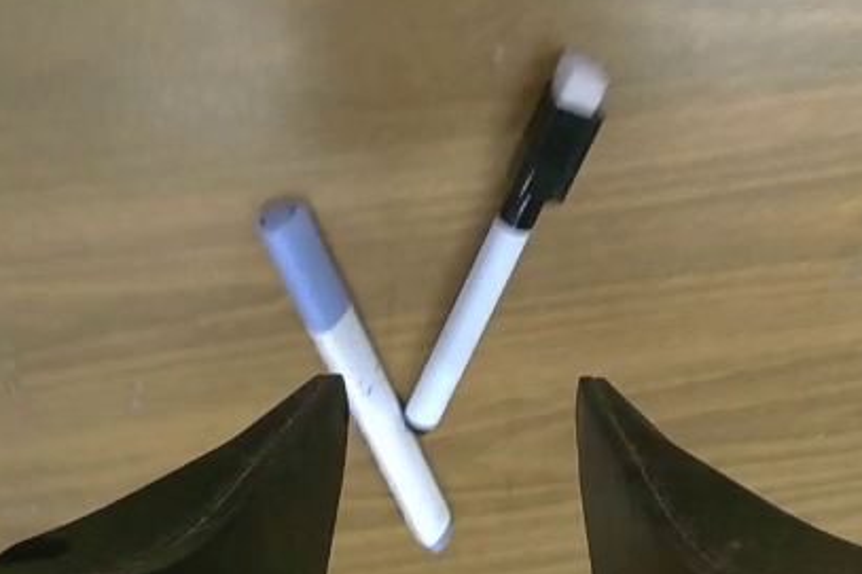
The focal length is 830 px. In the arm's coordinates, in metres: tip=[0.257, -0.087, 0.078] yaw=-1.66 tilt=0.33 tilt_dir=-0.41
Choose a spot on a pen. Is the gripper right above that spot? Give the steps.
Pen: pixel (566, 119)
Spot straight below the gripper: (441, 229)
Error right in the picture: about 0.027 m
Error up in the picture: about 0.033 m
Picture right, in the arm's axes = (cos(yaw), sin(yaw)) = (cos(-1.66), sin(-1.66)) = (-0.089, -0.996)
Picture up, in the arm's axes = (-sin(yaw), cos(yaw)) = (0.996, -0.089)
Move = error right * picture right + error up * picture up = 0.027 * (-0.089, -0.996) + 0.033 * (0.996, -0.089) = (0.030, -0.030) m
Goal = tip + move = (0.257, -0.087) + (0.030, -0.030) = (0.287, -0.117) m
Length of the move = sqrt(0.030^2 + (-0.030)^2) = 0.042 m
Lined up (within 0.02 m)? 0.042 >= 0.02, so no
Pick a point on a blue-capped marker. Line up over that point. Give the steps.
Blue-capped marker: pixel (289, 231)
Spot straight below the gripper: (441, 229)
Error right in the picture: about -0.035 m
Error up in the picture: about 0.006 m
Picture right, in the arm's axes = (cos(yaw), sin(yaw)) = (cos(-1.66), sin(-1.66)) = (-0.089, -0.996)
Picture up, in the arm's axes = (-sin(yaw), cos(yaw)) = (0.996, -0.089)
Move = error right * picture right + error up * picture up = -0.035 * (-0.089, -0.996) + 0.006 * (0.996, -0.089) = (0.009, 0.034) m
Goal = tip + move = (0.257, -0.087) + (0.009, 0.034) = (0.266, -0.053) m
Length of the move = sqrt(0.009^2 + 0.034^2) = 0.035 m
Lined up to begin with (within 0.02 m)? 0.035 >= 0.02, so no
